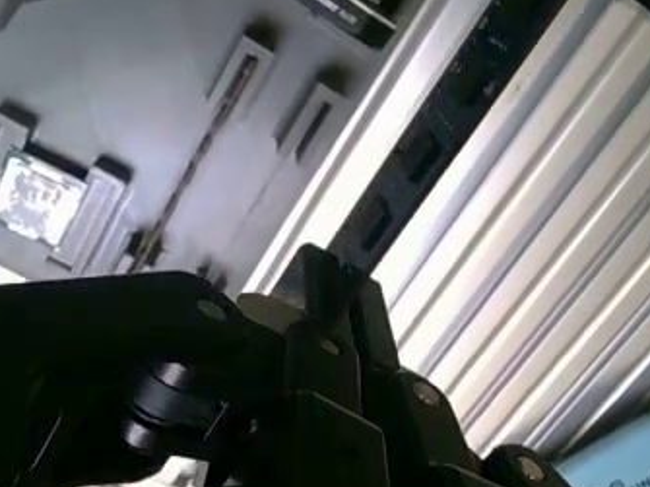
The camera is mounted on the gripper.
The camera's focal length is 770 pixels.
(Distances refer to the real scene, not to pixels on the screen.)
**For the log: distance between pixel (45, 88) and pixel (396, 53)? Roughly is fine.**
0.16 metres

**pixel (513, 4) further than 0.3 metres from cam**
no

**Distance of pixel (396, 53) from the lens? Roughly is fine.**
0.35 metres

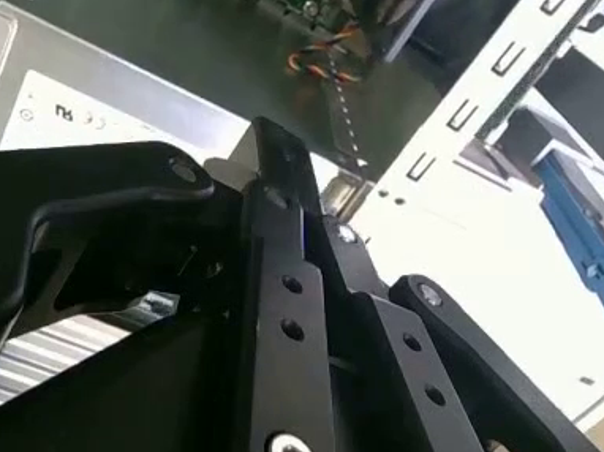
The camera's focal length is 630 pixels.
**For the log: distance between pixel (136, 147) and pixel (413, 307)? Roughly is fine.**
0.06 metres

**pixel (46, 239) further than 0.15 metres from cam**
no

**Distance of pixel (32, 79) from the lens? Roughly is fine.**
0.20 metres

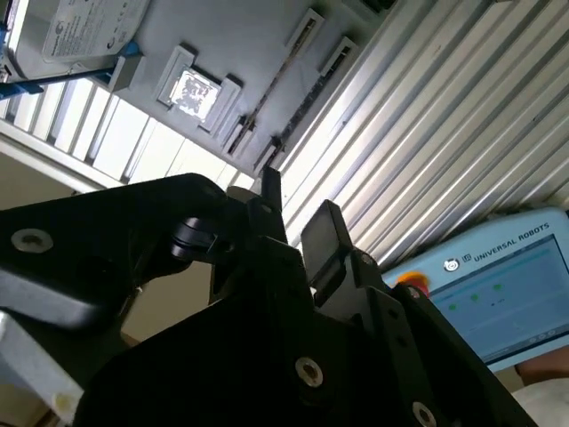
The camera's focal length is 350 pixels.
**For the log: distance between pixel (473, 265) and pixel (543, 217)? Roughly is fine.**
0.08 metres

**pixel (566, 149) further than 0.2 metres from cam**
yes

**Distance of pixel (532, 112) from the lens? Roughly is fine.**
0.34 metres

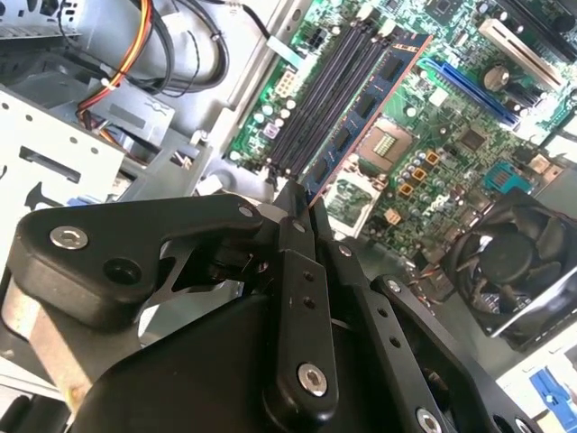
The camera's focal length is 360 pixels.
**For the log: distance between pixel (315, 251) and pixel (419, 80)? Roughly is fine.**
0.24 metres

**pixel (419, 80) further than 0.7 metres from cam**
no

**Distance of pixel (576, 210) from the lens? Roughly is fine.**
0.27 metres

